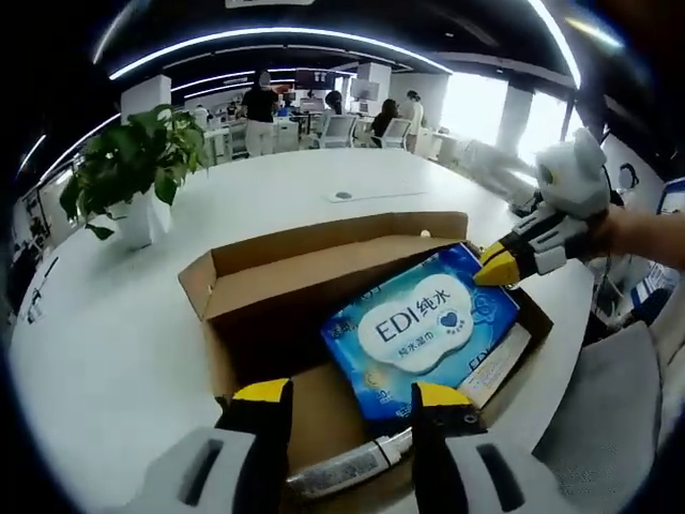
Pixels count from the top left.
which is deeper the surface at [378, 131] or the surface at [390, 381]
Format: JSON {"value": "surface at [378, 131]"}
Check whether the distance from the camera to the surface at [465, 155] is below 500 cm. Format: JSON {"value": true}
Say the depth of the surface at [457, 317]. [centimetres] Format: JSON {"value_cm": 18.0}
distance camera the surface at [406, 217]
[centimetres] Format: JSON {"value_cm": 35.4}
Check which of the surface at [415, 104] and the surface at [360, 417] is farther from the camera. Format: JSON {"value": "surface at [415, 104]"}
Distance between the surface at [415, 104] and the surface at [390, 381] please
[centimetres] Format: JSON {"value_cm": 356.8}
